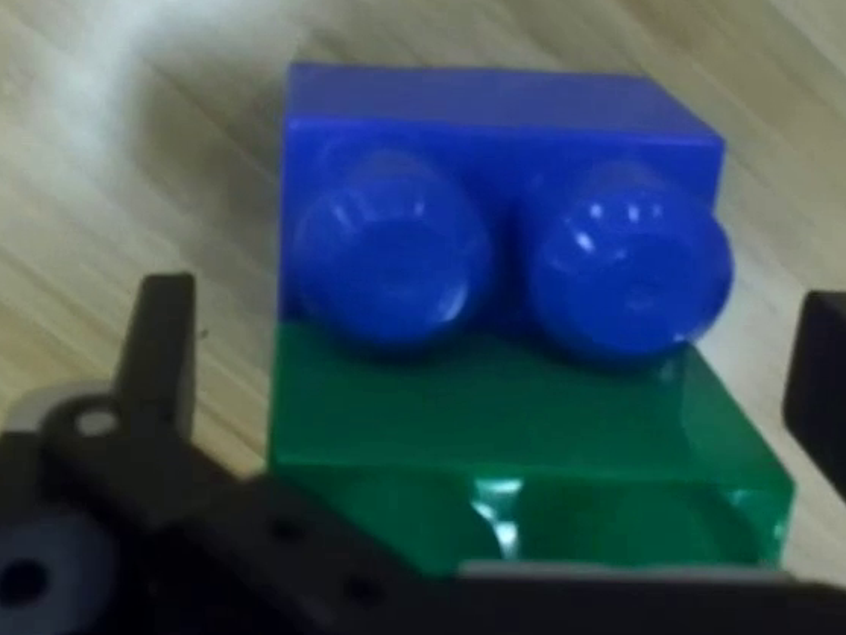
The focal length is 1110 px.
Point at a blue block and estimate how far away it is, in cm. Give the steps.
Position in the image: (500, 192)
Edge pixels: (282, 205), (719, 225)
Apparent size = √((719 − 282)² + (225 − 205)²) = 437 px
Real size ≈ 5.4 cm
Depth = focal length × real size / apparent size = 1110 × 5.4 / 437 = 13.7 cm
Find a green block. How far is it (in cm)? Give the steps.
Position in the image: (486, 450)
Edge pixels: (269, 442), (787, 474)
Apparent size = √((787 − 269)² + (474 − 442)²) = 519 px
Real size ≈ 5.8 cm
Depth = focal length × real size / apparent size = 1110 × 5.8 / 519 = 12.4 cm
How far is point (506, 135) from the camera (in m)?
0.144
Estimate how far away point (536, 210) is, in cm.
14.0
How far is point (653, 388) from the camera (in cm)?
14.0
